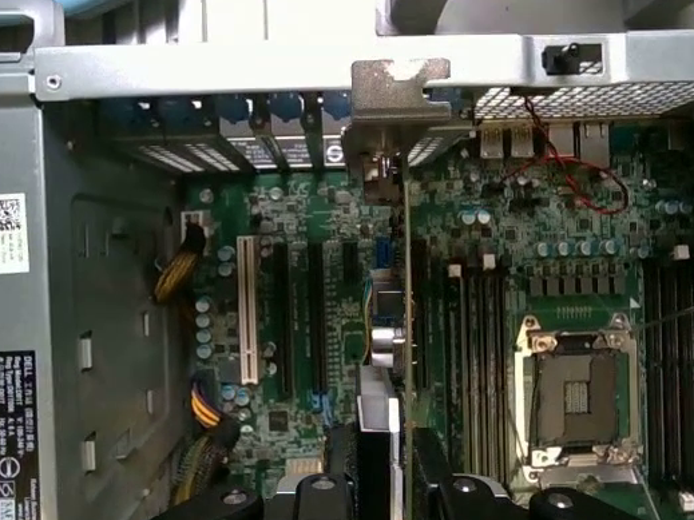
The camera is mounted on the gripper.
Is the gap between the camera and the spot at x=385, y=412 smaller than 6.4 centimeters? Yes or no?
no
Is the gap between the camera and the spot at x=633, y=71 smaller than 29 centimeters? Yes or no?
yes
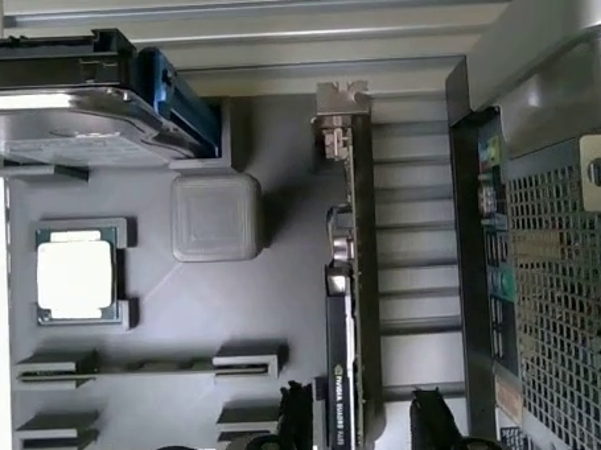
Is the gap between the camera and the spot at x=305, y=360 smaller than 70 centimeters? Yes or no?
yes
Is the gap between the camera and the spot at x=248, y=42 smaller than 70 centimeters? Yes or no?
yes
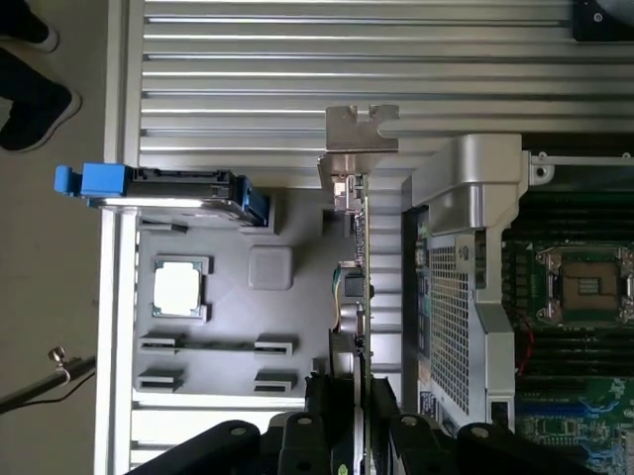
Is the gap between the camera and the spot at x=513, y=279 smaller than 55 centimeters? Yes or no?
yes
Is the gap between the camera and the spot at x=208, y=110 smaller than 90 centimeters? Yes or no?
yes
